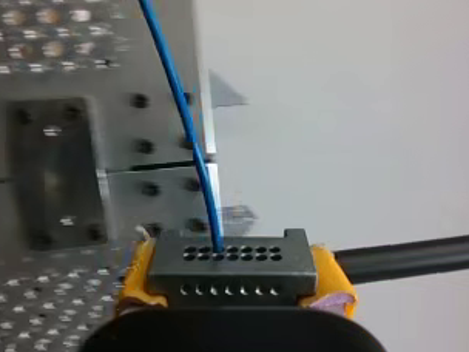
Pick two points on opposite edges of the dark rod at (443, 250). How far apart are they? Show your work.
Actual size ≈ 2.8 cm
Opposite edges: (442, 239), (446, 271)
Size in the image = √((446 - 442)² + (271 - 239)²) = 32 px
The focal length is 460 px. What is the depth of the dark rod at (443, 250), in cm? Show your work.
Depth = focal length · actual size / size in the image = 460 · 2.8 / 32 = 40.2 cm
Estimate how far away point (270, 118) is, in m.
0.353
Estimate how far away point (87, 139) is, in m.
0.305
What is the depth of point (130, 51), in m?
0.302
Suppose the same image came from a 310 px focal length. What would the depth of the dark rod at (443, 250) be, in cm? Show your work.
Depth = focal length · actual size / size in the image = 310 · 2.8 / 32 = 27.1 cm
